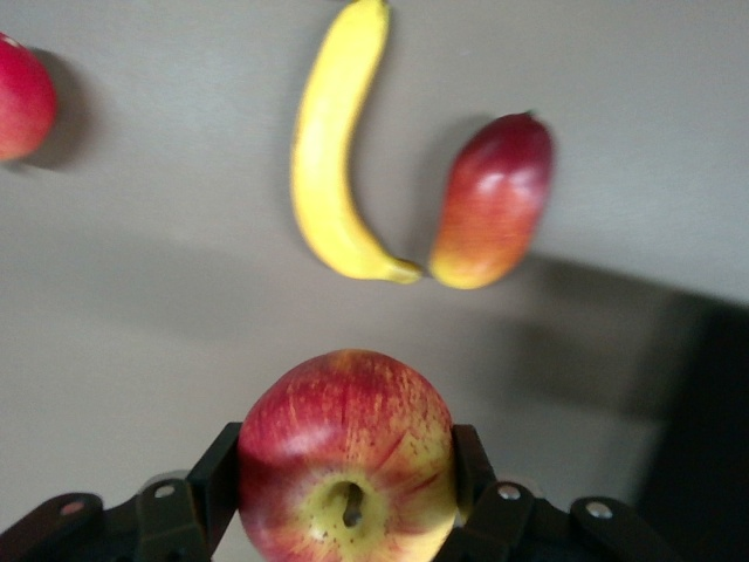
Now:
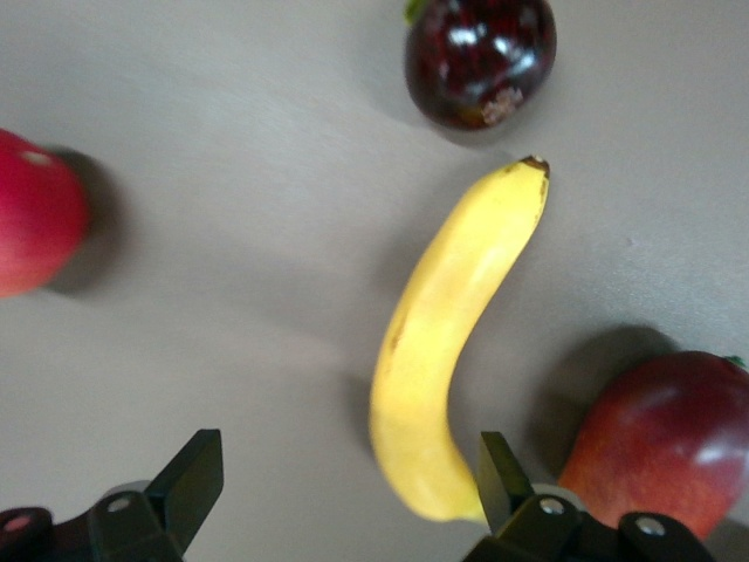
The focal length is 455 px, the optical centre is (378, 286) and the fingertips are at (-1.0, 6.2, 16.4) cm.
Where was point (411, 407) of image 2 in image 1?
[319, 185]
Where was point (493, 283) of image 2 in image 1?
[360, 86]
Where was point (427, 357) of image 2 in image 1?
[324, 147]
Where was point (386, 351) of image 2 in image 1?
[293, 147]
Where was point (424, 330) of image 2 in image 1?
[317, 127]
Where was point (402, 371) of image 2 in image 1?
[306, 159]
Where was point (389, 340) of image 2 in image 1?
[293, 138]
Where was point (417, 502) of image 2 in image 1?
[339, 263]
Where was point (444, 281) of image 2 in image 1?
[325, 90]
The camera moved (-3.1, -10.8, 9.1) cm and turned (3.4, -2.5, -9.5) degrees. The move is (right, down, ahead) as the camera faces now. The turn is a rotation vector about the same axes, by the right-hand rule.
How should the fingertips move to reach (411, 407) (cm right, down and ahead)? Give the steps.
In image 1: (319, 185)
Lens distortion: small
Without the rotation = (319, 185) rotated by (-3.4, 2.5, 9.5) degrees = (355, 207)
Disparity in y = 207 - 407 = -200 px
Pixels from centre = 207 - 286 = -79 px
Depth = (focal length * move down - pixels from centre * move ahead) / disparity = (455 * (-10.8) - (-79) * 9.1) / (-200) = (-4914 - (-718.9)) / (-200) = -4195.1 / (-200) = 21.0 cm
Right of the camera = (x - centre x) * depth / focal length = (411 - 378) * 21.0 / 455 = 1.5 cm
Down from the camera = (y - centre y) * depth / focal length = (407 - 286) * 21.0 / 455 = 5.6 cm
Offset = (right, down, depth) - fingertips = (1.5, 5.6, 21.0) - (-1.0, 6.2, 16.4) = (2.5, -0.6, 4.6) cm
Between the fingers? no
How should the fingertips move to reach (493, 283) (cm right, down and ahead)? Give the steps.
In image 1: (360, 86)
Lens distortion: small
Without the rotation = (360, 86) rotated by (-3.4, 2.5, 9.5) degrees = (410, 119)
Disparity in y = 119 - 283 = -164 px
Pixels from centre = 119 - 286 = -167 px
Depth = (focal length * move down - pixels from centre * move ahead) / disparity = (455 * (-10.8) - (-167) * 9.1) / (-164) = (-4914 - (-1519.7)) / (-164) = -3394.3 / (-164) = 20.7 cm
Right of the camera = (x - centre x) * depth / focal length = (493 - 378) * 20.7 / 455 = 5.2 cm
Down from the camera = (y - centre y) * depth / focal length = (283 - 286) * 20.7 / 455 = -0.1 cm
Offset = (right, down, depth) - fingertips = (5.2, -0.1, 20.7) - (-1.0, 6.2, 16.4) = (6.2, -6.3, 4.3) cm
Between the fingers? no
